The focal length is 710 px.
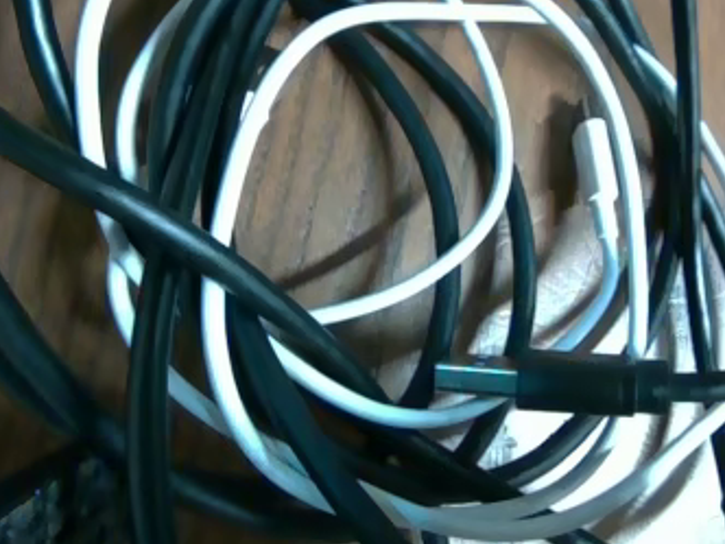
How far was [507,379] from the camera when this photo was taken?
0.117 meters

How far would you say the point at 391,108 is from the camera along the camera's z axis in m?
0.136

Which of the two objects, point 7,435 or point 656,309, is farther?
point 656,309

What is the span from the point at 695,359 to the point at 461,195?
0.215ft

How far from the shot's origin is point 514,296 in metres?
0.139

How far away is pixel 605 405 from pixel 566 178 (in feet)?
0.189

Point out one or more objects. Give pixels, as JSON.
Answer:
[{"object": "black cords", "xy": [571, 379]}]

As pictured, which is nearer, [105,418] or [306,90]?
[105,418]

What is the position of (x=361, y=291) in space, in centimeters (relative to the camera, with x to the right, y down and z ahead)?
(0.0, 0.4, 13.7)

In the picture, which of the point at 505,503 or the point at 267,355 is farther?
the point at 505,503

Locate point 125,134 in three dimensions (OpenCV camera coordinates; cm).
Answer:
(-3.6, -2.1, 11.2)

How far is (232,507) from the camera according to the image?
0.116 meters

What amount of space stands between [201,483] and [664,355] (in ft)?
0.329

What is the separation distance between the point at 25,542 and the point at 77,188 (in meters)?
0.039

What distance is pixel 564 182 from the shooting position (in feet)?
0.491

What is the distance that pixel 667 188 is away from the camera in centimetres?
15.3

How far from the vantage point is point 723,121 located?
16.2cm

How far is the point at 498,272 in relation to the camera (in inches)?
5.68
